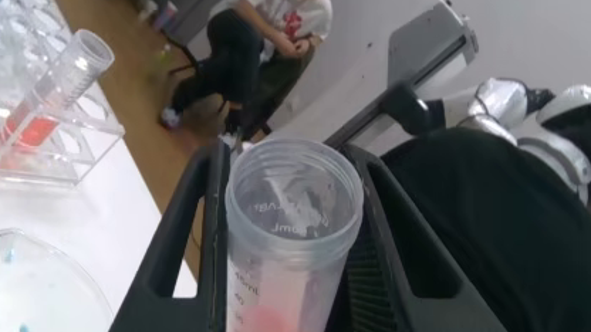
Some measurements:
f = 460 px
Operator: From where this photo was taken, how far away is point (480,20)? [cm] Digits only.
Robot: 302.1
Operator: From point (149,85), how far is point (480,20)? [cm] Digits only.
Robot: 207.2
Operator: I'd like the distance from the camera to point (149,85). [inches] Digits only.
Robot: 97.0
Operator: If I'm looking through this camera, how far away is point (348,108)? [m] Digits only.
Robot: 1.953
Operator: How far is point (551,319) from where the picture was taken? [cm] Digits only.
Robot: 67.2
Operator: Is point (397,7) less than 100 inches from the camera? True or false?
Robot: false
